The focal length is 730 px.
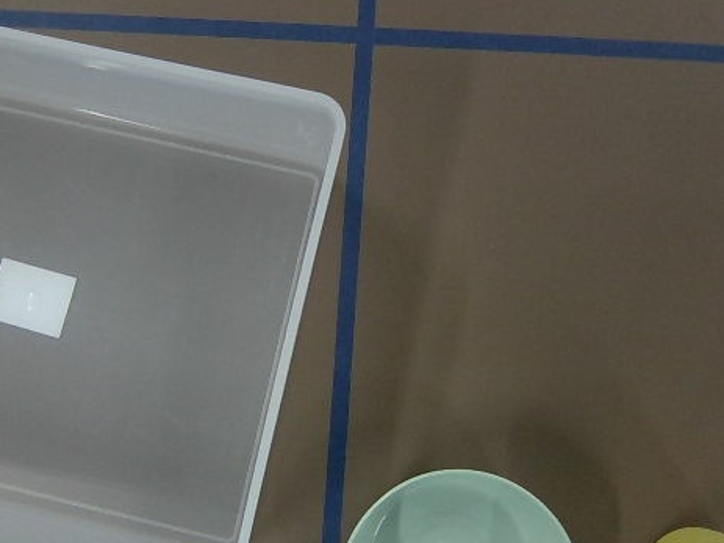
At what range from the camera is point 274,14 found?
1.381 feet

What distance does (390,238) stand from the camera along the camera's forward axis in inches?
16.14

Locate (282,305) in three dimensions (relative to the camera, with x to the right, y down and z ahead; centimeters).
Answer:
(-4.5, 1.9, 40.7)

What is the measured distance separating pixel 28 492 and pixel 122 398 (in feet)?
0.242

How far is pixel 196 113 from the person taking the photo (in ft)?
1.214

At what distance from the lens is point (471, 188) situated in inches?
16.22

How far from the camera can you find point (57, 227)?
41.0 cm

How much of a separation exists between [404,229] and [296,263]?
0.209ft

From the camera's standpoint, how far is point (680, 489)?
1.315 feet

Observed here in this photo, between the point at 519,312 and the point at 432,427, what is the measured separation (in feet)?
0.264

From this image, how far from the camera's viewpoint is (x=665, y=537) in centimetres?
39.5

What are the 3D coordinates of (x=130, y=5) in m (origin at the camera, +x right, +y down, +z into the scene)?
(-0.135, -0.155, 0.421)

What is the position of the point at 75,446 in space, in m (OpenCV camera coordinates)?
(-0.160, 0.098, 0.400)

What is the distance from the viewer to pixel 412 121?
41.5 centimetres

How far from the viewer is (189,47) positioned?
0.419 meters

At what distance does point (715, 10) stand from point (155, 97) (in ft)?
1.026

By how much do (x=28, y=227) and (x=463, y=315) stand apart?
25.2cm

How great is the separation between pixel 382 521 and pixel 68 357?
0.198m
